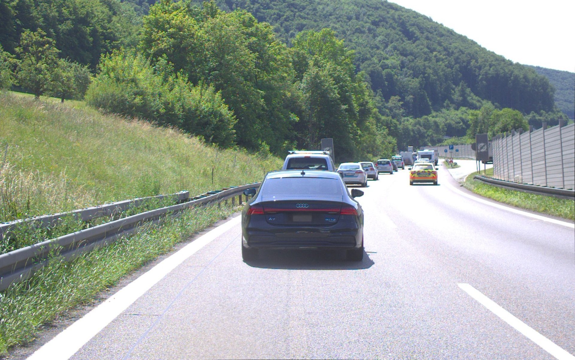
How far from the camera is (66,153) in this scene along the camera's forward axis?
35.1m

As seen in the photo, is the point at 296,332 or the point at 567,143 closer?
the point at 296,332

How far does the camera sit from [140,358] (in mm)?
8049

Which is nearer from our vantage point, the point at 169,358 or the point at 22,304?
the point at 169,358

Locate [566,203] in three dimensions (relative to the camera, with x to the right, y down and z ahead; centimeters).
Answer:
(826, 80, 3019)

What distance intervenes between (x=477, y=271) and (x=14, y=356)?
8236 millimetres

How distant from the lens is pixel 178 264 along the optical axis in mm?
15451

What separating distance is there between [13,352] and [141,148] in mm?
35884

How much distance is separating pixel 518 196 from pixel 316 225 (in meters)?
25.2

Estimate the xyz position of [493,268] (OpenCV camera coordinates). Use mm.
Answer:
(3076, 1354, 15136)

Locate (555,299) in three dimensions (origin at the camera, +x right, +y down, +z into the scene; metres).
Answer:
(3.10, 1.40, 11.77)

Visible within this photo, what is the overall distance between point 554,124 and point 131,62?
130 feet

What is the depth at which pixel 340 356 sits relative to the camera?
8.23 m

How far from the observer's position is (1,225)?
31.6 feet

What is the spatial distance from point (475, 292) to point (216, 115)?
6778 centimetres

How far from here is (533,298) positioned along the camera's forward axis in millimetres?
11738

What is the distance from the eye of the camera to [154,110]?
7404cm

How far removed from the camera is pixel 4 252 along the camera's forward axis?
9.37 meters

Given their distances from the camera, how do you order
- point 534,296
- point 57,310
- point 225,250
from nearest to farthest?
point 57,310 → point 534,296 → point 225,250

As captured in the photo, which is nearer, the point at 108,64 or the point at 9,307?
the point at 9,307

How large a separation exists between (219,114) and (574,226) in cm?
5655

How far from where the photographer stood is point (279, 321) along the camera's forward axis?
9866mm

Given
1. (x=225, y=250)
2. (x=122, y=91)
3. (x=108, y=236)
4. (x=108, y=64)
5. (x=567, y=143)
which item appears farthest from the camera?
(x=108, y=64)
